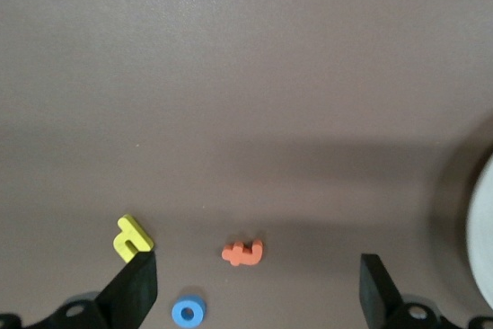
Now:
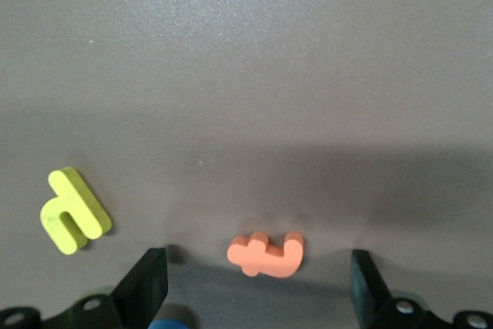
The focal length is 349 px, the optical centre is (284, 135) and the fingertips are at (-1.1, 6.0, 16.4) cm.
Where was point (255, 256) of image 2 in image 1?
[237, 255]
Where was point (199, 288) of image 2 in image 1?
[206, 274]
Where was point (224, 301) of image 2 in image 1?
[221, 280]
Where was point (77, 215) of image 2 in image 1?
[135, 241]
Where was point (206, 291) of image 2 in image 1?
[210, 276]
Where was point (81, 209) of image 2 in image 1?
[137, 238]
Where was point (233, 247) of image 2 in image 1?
[224, 251]
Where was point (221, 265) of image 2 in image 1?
[218, 261]
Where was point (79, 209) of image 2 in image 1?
[136, 238]
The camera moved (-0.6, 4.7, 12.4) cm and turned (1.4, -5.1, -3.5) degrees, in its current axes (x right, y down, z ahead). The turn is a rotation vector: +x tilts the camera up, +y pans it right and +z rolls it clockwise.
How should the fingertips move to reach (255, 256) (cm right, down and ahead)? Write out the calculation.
Match in image 1: (237, 255)
Lens distortion: small
Without the rotation = (237, 255) rotated by (-1.4, 5.1, 3.5) degrees = (261, 261)
Parallax in x = 261 − 255 = 6 px, too small to triangulate
Depth ≈ 14.4 cm
Right of the camera = (x − centre x) × depth ÷ focal length = (255 − 284) × 14.4 ÷ 349 = -1.2 cm
Down from the camera = (y − centre y) × depth ÷ focal length = (256 − 135) × 14.4 ÷ 349 = 5.0 cm
Offset = (right, down, depth) − fingertips = (-1.2, 5.0, 14.4) − (-1.1, 6.0, 16.4) = (-0.1, -1.0, -2.0) cm
Is that point where the fingertips would close? maybe
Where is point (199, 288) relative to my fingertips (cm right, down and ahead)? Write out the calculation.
Match in image 1: (206, 274)
Lens distortion: small
Without the rotation = (206, 274) rotated by (-1.4, 5.1, 3.5) degrees = (229, 277)
Parallax in x = 229 − 199 = 30 px
Pixels from centre = 229 − 284 = -55 px
Depth = (focal length × move right − pixels from centre × move ahead) ÷ parallax = (349 × (-0.6) − (-55) × 12.4) ÷ 30 = (-209.4 − (-682)) ÷ 30 = 472.6 ÷ 30 = 15.8 cm
Right of the camera = (x − centre x) × depth ÷ focal length = (199 − 284) × 15.8 ÷ 349 = -3.8 cm
Down from the camera = (y − centre y) × depth ÷ focal length = (288 − 135) × 15.8 ÷ 349 = 6.9 cm
Offset = (right, down, depth) − fingertips = (-3.8, 6.9, 15.8) − (-1.1, 6.0, 16.4) = (-2.7, 0.9, -0.6) cm
Is that point where the fingertips would close? maybe
